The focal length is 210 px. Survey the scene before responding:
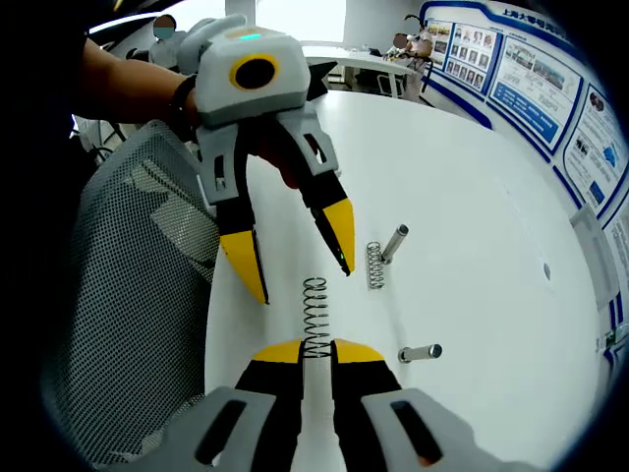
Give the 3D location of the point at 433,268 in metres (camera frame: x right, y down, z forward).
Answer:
(0.140, 0.031, 0.223)

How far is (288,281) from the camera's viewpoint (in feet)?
0.692

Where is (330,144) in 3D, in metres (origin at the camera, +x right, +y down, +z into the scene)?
(0.009, -0.069, 0.133)

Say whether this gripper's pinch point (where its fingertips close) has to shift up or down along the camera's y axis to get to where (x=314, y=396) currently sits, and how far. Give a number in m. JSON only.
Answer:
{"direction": "down", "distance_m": 0.076}

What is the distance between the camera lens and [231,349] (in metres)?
0.169

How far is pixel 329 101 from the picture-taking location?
0.495 meters

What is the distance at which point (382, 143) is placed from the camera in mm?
369

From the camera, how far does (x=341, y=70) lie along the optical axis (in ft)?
10.050

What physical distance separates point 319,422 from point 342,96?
0.737m

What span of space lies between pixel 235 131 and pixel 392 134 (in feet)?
1.290

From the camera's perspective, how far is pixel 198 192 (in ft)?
0.771

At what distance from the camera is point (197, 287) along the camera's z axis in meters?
0.214

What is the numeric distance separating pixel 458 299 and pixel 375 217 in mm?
149

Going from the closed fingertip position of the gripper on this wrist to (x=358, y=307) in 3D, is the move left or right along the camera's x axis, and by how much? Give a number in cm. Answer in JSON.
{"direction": "right", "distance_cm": 3.6}

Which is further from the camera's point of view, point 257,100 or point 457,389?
point 457,389

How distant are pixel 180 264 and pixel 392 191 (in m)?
0.301

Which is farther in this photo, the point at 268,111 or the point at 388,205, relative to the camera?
the point at 388,205

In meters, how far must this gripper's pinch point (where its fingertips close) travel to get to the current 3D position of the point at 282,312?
0.078

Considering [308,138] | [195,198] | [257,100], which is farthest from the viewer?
[195,198]

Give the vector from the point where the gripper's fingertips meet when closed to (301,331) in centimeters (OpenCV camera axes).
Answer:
(-2.0, 2.2, 5.8)

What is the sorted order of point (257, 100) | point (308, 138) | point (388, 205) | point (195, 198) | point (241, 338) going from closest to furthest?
point (257, 100), point (308, 138), point (241, 338), point (195, 198), point (388, 205)

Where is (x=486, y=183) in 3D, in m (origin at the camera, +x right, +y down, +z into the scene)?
(0.373, -0.134, 0.337)

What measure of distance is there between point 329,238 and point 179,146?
0.218m

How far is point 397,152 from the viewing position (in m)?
0.353

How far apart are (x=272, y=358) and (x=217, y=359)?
0.123 m

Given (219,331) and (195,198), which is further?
(195,198)

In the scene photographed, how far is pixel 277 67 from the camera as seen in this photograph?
84mm
